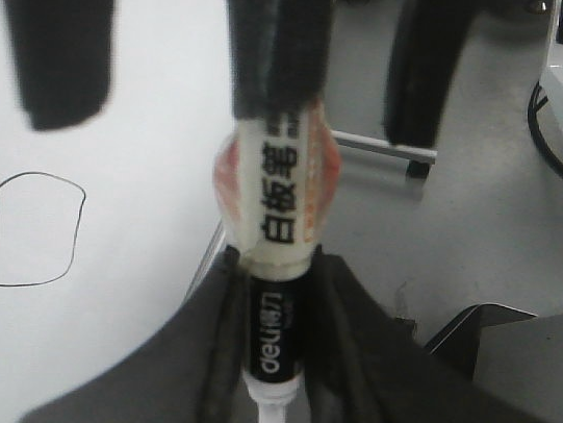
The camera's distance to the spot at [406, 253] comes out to 4.1 ft.
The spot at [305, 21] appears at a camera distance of 0.3 ft.
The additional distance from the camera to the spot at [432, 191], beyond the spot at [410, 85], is 4.1 ft.
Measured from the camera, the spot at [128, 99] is 1.3 ft away.
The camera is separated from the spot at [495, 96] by 4.8 ft.
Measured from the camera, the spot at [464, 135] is 4.6 ft away.
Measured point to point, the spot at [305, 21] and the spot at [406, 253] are 4.0 ft apart.
